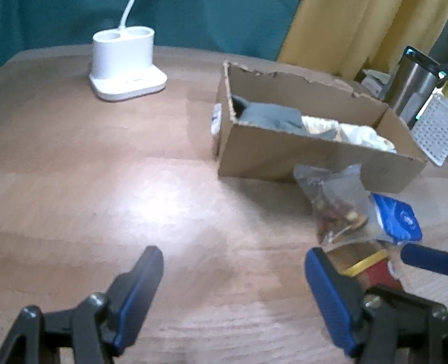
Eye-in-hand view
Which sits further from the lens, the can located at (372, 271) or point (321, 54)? point (321, 54)
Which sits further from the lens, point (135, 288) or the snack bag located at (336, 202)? snack bag located at (336, 202)
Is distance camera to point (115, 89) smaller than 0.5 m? Yes
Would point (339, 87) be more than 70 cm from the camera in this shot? No
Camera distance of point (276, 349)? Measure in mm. 140
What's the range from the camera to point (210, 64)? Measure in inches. 16.6
